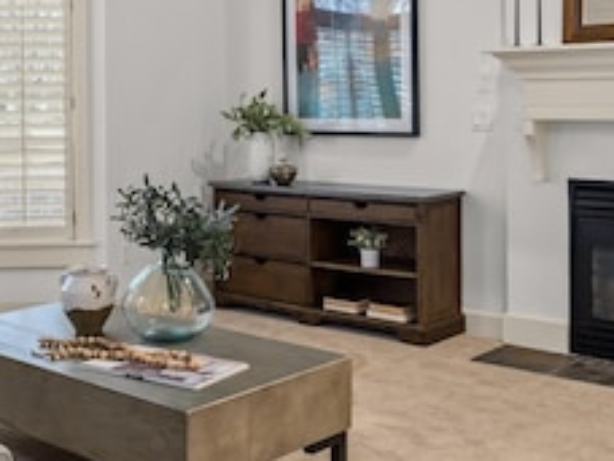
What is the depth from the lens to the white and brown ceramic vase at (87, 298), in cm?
328.7
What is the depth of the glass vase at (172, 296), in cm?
318.4
